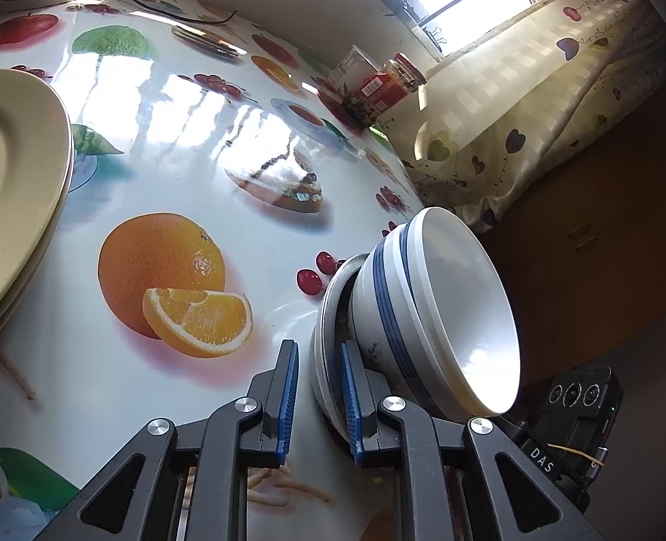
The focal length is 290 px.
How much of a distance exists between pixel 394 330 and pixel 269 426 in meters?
0.055

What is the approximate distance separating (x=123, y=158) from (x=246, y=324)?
0.374 feet

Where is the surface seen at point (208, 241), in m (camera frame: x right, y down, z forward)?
(-0.064, -0.015, 0.139)

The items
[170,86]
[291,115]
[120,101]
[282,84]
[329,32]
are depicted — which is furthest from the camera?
[329,32]

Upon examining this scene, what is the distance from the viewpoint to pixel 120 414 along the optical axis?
7.5 centimetres

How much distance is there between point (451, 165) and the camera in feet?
1.940

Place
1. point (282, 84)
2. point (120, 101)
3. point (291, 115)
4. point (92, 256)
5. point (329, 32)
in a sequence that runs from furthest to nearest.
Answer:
point (329, 32), point (282, 84), point (291, 115), point (120, 101), point (92, 256)

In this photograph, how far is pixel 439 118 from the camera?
52.7cm

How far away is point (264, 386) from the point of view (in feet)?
0.283

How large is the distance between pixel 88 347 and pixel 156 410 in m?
0.036

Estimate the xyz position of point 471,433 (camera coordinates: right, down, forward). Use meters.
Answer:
(0.038, 0.044, 0.063)

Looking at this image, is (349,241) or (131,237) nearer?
(131,237)

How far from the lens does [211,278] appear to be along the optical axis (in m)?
0.132

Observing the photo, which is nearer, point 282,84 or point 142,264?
point 142,264

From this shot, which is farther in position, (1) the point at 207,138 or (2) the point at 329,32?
(2) the point at 329,32

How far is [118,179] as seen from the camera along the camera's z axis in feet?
0.363

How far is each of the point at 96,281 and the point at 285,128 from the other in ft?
0.709

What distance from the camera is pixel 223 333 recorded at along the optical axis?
12.4 cm

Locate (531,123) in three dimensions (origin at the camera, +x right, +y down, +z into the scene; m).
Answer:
(0.456, -0.333, 0.474)

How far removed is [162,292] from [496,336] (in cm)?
18.4

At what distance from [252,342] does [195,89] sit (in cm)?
20.3

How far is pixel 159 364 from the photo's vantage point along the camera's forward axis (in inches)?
3.78

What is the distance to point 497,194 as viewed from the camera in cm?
61.0
